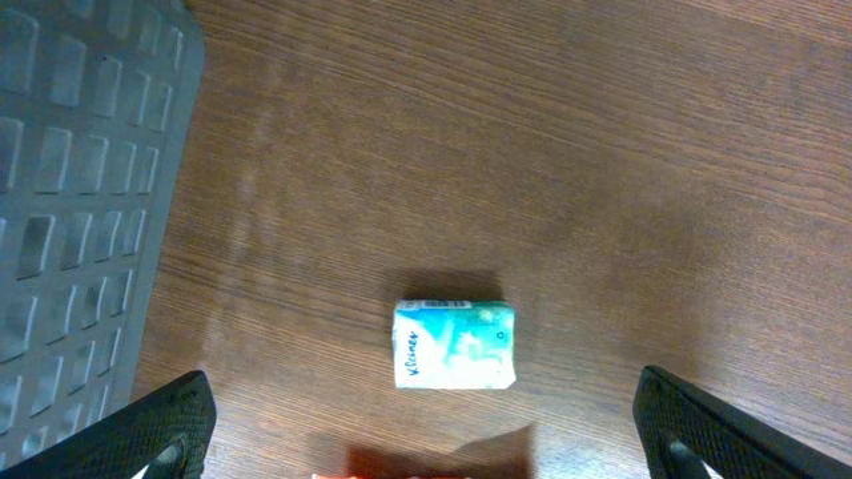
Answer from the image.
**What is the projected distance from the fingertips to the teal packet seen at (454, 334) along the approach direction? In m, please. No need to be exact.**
0.14 meters.

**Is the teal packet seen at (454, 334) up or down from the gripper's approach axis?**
Down.

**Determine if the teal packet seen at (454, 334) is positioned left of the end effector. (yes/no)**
No.

